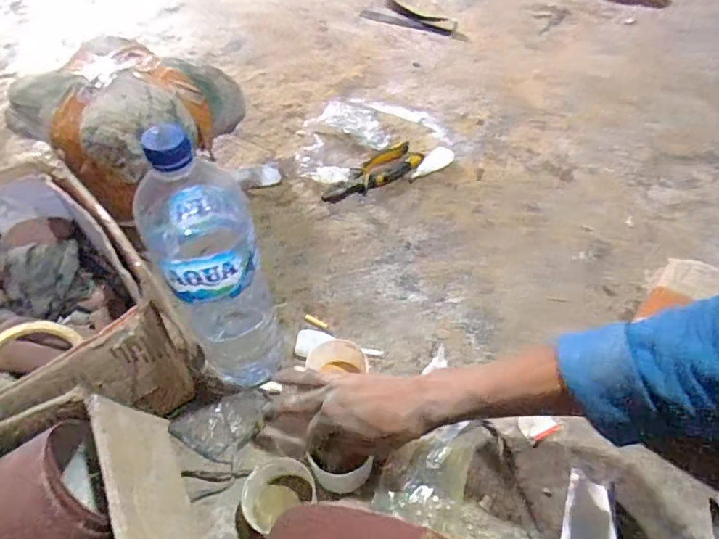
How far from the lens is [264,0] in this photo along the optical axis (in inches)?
46.12

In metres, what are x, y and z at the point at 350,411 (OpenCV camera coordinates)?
(-0.008, 0.122, 0.434)

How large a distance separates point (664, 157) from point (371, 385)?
68.6 centimetres

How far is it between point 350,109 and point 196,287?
540mm

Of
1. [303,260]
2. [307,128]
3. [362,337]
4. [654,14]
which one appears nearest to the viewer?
[362,337]

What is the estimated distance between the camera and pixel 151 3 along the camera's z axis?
115.1 centimetres

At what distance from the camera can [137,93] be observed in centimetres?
61.8

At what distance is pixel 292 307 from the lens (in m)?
0.65

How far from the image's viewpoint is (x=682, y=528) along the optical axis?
0.48 meters

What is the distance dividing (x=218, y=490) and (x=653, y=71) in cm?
108.4

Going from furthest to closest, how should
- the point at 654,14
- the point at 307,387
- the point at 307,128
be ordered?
the point at 654,14 > the point at 307,128 > the point at 307,387

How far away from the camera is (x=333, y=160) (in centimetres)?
80.1

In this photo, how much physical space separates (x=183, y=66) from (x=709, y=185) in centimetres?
79.4

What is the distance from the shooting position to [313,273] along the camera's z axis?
0.68m

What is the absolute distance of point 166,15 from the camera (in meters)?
1.13

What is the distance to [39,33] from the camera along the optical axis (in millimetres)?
1130

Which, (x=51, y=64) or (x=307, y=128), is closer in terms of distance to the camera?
(x=307, y=128)

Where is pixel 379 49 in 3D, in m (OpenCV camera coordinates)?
(0.041, -0.439, 1.033)

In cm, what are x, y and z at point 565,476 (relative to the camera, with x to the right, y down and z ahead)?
(20.9, 21.0, 51.1)

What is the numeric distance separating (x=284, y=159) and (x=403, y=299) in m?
0.32

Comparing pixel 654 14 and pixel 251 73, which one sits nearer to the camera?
pixel 251 73

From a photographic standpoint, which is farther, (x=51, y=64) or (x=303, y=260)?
(x=51, y=64)

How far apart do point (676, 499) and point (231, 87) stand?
2.427 feet
